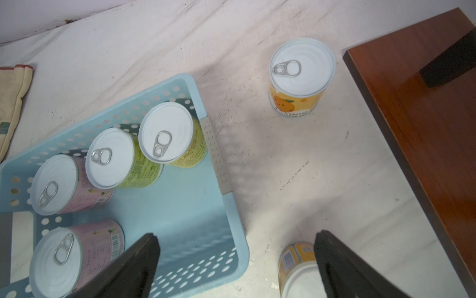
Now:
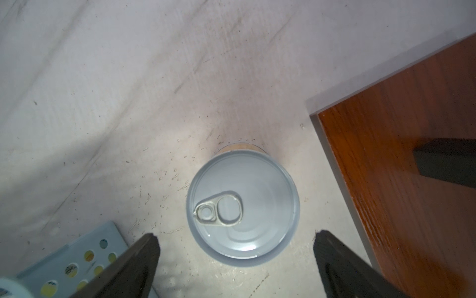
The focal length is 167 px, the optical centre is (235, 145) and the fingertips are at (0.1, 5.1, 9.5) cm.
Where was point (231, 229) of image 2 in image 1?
[292, 79]
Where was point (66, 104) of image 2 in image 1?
[196, 49]
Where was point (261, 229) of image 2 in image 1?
[310, 80]
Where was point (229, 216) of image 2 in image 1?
[292, 72]
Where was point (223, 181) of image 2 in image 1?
[291, 55]
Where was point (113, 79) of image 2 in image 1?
[225, 38]
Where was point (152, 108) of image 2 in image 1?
[243, 52]
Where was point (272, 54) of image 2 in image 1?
[319, 26]
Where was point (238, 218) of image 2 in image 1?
[297, 73]
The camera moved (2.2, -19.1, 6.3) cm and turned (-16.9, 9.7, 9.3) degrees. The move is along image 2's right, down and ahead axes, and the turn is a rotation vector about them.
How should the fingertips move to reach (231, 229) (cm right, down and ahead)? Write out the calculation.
In image 1: (292, 79)
Lens distortion: small
With the camera's turn undone = (292, 79) rotated by (16.9, -9.7, -9.3) degrees = (252, 9)
Parallax in y = 9 - 229 = -220 px
Pixels from centre = 9 - 145 = -136 px
Depth = (focal length × move down - pixels from centre × move ahead) / parallax = (167 × (-19.1) - (-136) × 6.3) / (-220) = (-3189.7 - (-856.8)) / (-220) = -2332.9 / (-220) = 10.6 cm
Right of the camera ≈ -0.2 cm
Down from the camera ≈ 5.0 cm
From the fingertips = (right, down, depth) - fingertips = (-0.2, 5.0, 10.6) - (0.1, 5.1, 9.5) = (-0.3, -0.1, 1.1) cm
Between the fingers? maybe
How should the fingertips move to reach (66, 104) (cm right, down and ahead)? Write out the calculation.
In image 1: (196, 49)
Lens distortion: small, but non-square pixels can throw off triangulation
Depth by eye ≈ 17.1 cm
Right of the camera ≈ -17.3 cm
Down from the camera ≈ -3.9 cm
From the fingertips = (right, down, depth) - fingertips = (-17.3, -3.9, 17.1) - (0.1, 5.1, 9.5) = (-17.4, -9.0, 7.6) cm
Between the fingers? no
